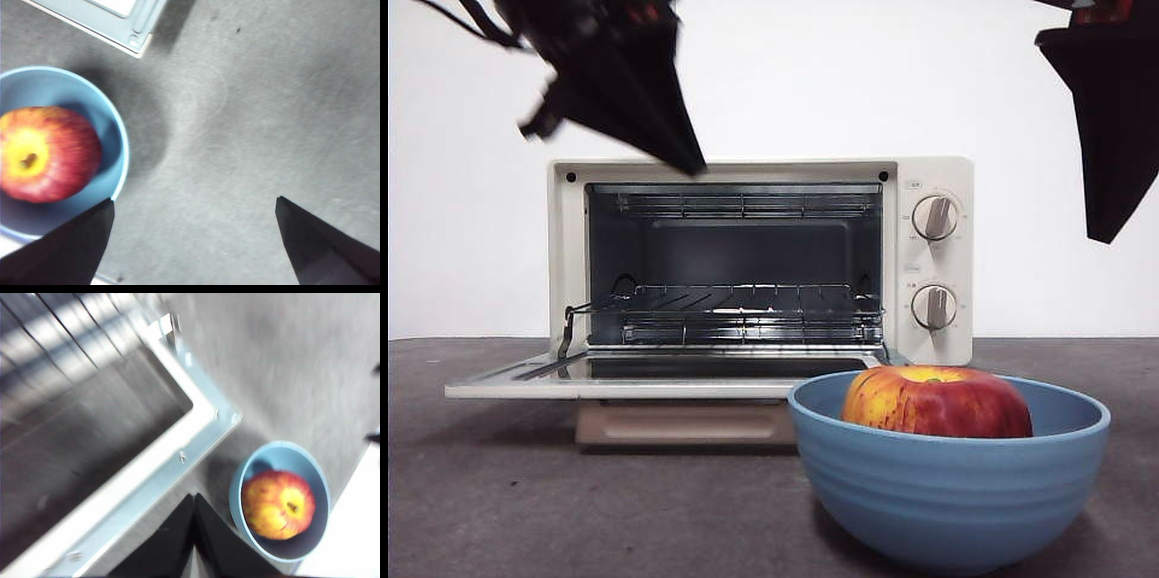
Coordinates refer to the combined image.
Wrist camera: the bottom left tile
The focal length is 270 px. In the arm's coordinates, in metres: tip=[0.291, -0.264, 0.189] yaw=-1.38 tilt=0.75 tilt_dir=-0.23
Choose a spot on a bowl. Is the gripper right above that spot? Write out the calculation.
Bowl: pixel (237, 489)
Where the gripper would land: (144, 512)
Gap right in the image ~ 0.091 m
Gap up in the image ~ 0.023 m
Image right, in the arm's axes = (cos(yaw), sin(yaw)) = (cos(-1.38), sin(-1.38)) = (0.190, -0.982)
Image up, in the arm's axes = (-sin(yaw), cos(yaw)) = (0.982, 0.190)
Move = gap right * image right + gap up * image up = 0.091 * (0.190, -0.982) + 0.023 * (0.982, 0.190) = (0.040, -0.085) m
New position = tip + move = (0.291, -0.264) + (0.040, -0.085) = (0.331, -0.349) m
Distance to move = sqrt(0.040**2 + (-0.085)**2) = 0.094 m
Lined up (within 0.02 m)? 0.094 >= 0.02, so no
